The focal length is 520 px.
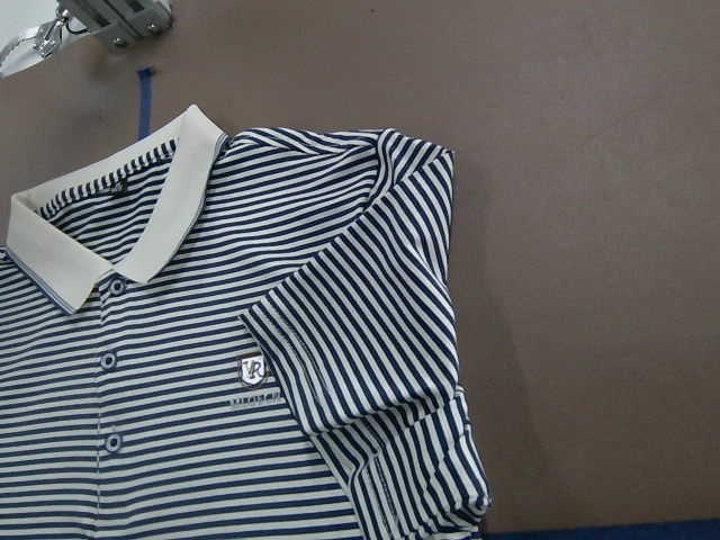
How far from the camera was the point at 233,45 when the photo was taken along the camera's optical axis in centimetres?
38.7

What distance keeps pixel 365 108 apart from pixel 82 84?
0.261 meters

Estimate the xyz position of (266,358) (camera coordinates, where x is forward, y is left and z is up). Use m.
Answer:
(0.299, 0.055, -0.052)

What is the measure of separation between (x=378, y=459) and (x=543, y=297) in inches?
4.47

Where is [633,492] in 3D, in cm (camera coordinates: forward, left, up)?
(22.2, -11.7, -9.6)

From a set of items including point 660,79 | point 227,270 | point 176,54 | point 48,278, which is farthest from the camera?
point 176,54

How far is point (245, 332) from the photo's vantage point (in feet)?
1.016

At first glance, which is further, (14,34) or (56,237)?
(14,34)

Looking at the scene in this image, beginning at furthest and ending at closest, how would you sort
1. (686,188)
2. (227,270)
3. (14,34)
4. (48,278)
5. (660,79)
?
(14,34), (48,278), (227,270), (660,79), (686,188)

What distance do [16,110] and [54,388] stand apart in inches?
10.43

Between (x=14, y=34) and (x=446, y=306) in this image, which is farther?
(x=14, y=34)

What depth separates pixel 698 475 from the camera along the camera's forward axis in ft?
0.709

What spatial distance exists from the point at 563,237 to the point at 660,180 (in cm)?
5.4

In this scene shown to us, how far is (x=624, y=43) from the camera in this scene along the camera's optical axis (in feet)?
0.933

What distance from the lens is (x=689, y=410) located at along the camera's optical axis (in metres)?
0.224

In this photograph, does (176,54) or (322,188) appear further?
(176,54)

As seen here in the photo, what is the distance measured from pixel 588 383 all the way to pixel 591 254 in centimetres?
6.3

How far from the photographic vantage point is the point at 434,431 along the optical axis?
9.18 inches

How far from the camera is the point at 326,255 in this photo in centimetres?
29.7

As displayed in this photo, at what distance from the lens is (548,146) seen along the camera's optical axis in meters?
0.282

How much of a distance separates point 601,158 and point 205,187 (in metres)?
0.240

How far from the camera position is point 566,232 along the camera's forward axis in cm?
26.5

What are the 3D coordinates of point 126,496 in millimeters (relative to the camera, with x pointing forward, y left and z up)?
(298, 135, -131)
